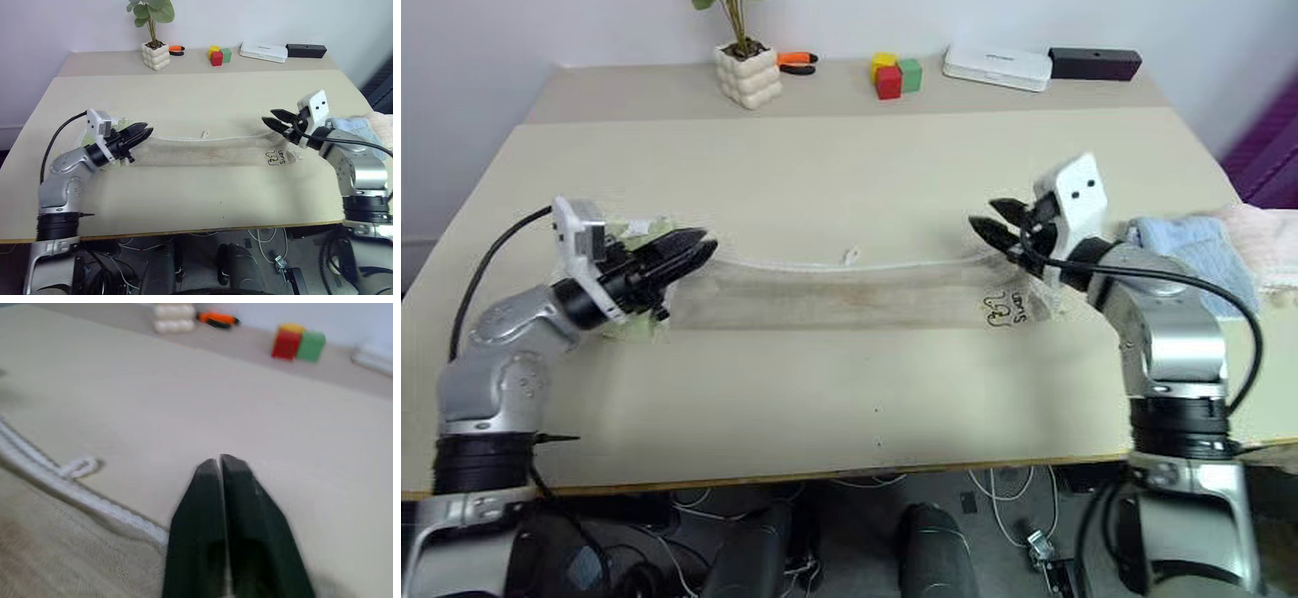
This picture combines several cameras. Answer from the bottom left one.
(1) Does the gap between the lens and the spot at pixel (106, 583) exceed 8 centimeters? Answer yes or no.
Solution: yes
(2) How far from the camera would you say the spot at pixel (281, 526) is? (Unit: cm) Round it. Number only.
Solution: 6
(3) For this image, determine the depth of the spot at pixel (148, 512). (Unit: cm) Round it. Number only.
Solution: 19
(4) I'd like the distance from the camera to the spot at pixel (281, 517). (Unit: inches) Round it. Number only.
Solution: 3
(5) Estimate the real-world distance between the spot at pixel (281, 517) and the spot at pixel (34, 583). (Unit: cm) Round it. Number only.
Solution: 16
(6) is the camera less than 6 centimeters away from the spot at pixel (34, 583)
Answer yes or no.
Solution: no
